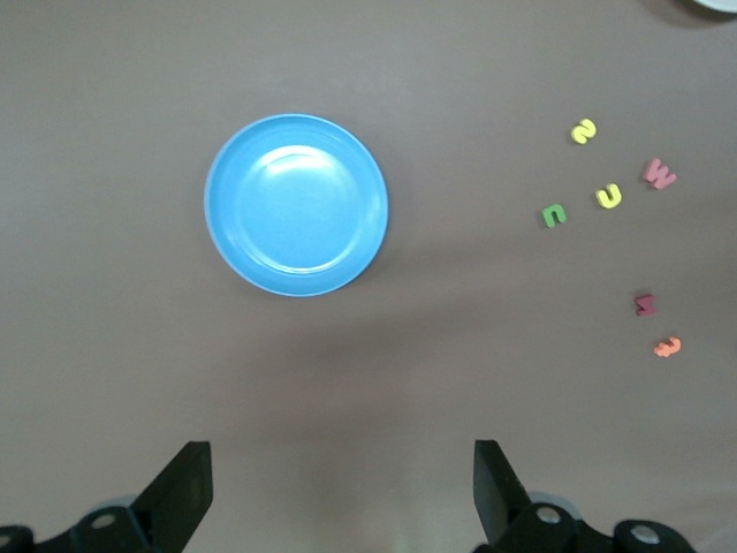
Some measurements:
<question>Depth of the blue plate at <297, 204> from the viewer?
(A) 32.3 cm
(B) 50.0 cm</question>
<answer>(B)</answer>
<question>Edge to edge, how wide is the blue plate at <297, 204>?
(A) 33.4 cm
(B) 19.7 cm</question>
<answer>(B)</answer>
